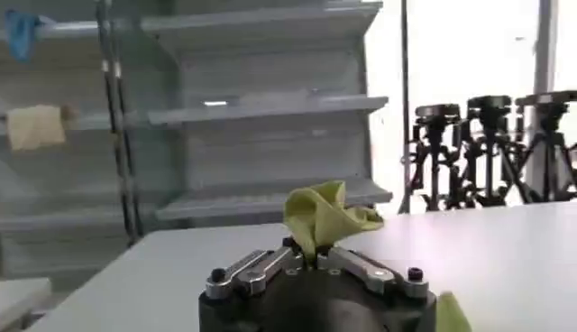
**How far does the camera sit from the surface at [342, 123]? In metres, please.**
Around 1.450 m

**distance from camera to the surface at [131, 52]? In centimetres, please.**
Around 103.6 cm

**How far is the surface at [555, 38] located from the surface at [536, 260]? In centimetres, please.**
Around 181.7 cm

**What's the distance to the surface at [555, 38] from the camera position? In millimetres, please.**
Around 1619 mm

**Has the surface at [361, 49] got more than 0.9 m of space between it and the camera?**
Yes

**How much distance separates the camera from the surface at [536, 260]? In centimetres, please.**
Around 43.8 cm

